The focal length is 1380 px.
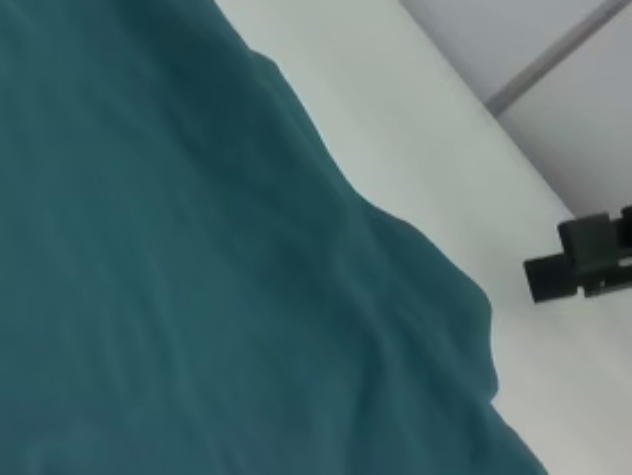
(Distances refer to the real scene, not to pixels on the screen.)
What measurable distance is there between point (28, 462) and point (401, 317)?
0.199 metres

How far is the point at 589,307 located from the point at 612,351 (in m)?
0.030

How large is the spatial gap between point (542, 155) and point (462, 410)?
0.368 metres

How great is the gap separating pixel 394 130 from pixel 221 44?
0.586 ft

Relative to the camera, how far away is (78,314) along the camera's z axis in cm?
37.8

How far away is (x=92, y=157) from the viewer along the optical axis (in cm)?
43.6

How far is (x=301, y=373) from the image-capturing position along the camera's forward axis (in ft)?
1.458

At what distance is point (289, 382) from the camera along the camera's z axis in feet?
1.434

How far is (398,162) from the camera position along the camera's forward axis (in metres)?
0.657

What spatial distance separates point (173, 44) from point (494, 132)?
34.2 centimetres

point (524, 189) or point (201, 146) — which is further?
point (524, 189)

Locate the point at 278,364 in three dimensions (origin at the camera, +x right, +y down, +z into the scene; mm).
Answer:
(-12, 40, 438)

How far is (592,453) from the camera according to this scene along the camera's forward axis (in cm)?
59.8

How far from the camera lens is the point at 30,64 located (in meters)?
0.445

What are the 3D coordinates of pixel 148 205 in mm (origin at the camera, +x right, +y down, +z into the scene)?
(-54, -10, 443)

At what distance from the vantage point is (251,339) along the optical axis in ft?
1.431

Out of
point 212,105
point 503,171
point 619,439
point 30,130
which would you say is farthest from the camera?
point 503,171

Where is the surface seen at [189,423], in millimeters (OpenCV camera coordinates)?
(-35, 51, 384)

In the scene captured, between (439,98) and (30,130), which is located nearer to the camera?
(30,130)

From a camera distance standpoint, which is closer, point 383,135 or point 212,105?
point 212,105

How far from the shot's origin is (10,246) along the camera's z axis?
37.4 centimetres

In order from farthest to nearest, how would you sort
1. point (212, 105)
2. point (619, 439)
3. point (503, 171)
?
point (503, 171)
point (619, 439)
point (212, 105)

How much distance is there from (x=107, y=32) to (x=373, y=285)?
133mm
